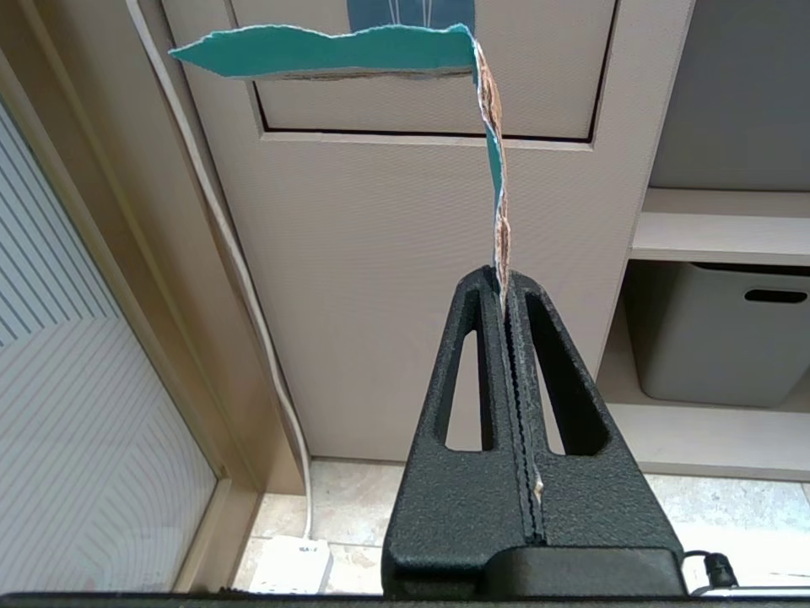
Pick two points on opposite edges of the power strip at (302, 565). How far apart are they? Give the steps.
Real size ≈ 10.6 cm
Opposite edges: (258, 564), (330, 566)
Apparent size = √((330 − 258)² + (566 − 564)²) = 72 px
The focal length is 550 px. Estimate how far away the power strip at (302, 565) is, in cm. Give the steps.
Depth = focal length × real size ÷ apparent size = 550 × 10.6 ÷ 72 = 81.0 cm
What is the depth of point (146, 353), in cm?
58.2
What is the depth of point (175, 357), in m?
0.61
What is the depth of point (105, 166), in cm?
46.5
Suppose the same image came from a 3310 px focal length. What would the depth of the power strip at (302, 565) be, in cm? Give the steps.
Depth = focal length × real size ÷ apparent size = 3310 × 10.6 ÷ 72 = 487.3 cm
